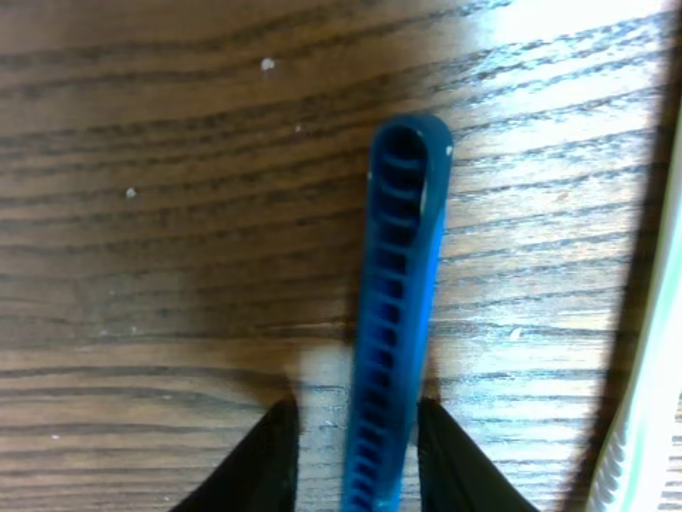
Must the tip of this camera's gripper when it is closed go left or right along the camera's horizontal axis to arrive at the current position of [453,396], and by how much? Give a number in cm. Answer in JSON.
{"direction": "right", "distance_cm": 2.0}

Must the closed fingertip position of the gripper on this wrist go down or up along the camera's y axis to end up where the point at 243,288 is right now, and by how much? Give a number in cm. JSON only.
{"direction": "up", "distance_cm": 2.8}

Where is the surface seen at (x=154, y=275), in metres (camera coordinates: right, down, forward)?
(-0.034, 0.004, 0.085)

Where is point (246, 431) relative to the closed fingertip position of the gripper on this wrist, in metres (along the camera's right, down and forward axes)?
(-0.023, 0.003, 0.004)

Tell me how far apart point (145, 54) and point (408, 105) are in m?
0.040

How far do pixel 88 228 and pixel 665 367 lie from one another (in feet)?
0.356

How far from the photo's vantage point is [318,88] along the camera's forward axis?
0.071 meters

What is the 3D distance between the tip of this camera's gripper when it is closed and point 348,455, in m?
0.008

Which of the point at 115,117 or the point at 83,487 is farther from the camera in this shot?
the point at 83,487

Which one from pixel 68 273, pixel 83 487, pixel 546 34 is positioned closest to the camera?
pixel 546 34

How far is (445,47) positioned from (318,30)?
0.019m

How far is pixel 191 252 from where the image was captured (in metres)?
0.083

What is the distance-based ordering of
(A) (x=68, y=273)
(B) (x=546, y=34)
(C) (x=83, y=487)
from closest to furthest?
(B) (x=546, y=34) < (A) (x=68, y=273) < (C) (x=83, y=487)

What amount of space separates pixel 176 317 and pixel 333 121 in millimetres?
47

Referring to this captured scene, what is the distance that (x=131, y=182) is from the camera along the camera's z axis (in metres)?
0.079

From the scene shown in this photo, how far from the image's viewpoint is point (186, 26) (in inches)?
2.70

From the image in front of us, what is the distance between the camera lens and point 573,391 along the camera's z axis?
0.295 ft

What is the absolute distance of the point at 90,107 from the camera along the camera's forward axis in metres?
0.074

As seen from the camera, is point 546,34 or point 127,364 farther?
point 127,364

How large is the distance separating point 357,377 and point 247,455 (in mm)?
26

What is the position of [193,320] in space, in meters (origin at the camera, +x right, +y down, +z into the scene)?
(-0.028, 0.012, 0.089)

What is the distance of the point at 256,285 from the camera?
0.279 ft

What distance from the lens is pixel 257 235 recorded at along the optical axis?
0.081 meters

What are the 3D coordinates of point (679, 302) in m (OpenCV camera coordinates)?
(0.060, 0.008, 0.078)

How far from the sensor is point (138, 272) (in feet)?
0.280

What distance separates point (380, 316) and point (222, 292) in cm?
2.9

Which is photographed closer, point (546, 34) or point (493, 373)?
point (546, 34)
